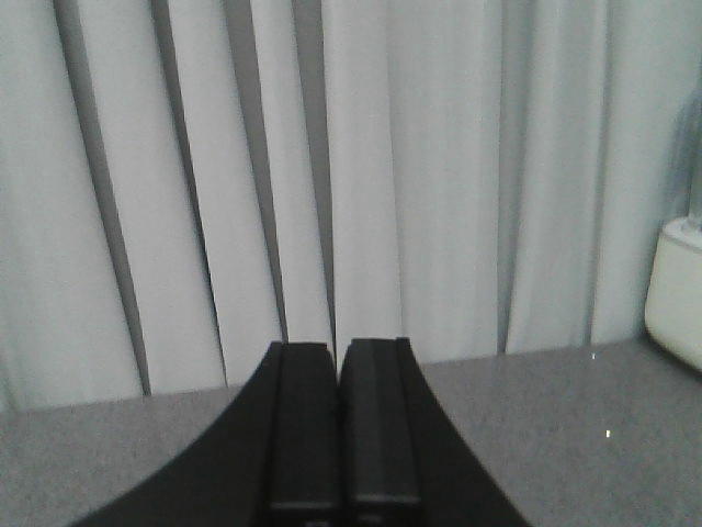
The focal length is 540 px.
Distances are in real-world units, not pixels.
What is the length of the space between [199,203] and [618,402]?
532 mm

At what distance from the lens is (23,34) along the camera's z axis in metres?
0.55

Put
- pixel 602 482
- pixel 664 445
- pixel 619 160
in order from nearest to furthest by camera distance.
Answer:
pixel 602 482 < pixel 664 445 < pixel 619 160

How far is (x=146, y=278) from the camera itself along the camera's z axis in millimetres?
641

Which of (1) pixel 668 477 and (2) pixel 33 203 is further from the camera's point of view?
(2) pixel 33 203

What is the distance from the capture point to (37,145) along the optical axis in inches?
22.85

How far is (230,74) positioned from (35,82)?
0.645 feet

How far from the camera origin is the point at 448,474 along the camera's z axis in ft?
0.24

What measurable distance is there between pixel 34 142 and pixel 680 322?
76.8cm

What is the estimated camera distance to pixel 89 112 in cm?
59.9

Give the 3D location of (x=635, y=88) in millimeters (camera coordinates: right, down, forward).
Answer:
(357, -183, 662)

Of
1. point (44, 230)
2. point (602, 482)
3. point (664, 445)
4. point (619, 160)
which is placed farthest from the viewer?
point (619, 160)

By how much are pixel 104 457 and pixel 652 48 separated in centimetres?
77.3

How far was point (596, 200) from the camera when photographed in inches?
28.14

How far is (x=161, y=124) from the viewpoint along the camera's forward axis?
0.59 metres

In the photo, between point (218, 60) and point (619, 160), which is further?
point (619, 160)

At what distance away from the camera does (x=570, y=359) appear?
723mm

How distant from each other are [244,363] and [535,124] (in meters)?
0.46

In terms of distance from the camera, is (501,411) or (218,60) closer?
(218,60)

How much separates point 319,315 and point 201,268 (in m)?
0.16

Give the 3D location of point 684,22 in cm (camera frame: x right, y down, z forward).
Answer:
(40.7, -25.6, 64.4)

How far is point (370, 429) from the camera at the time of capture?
0.08m

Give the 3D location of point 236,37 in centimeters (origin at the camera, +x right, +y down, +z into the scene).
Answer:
(-11.0, -21.7, 58.6)
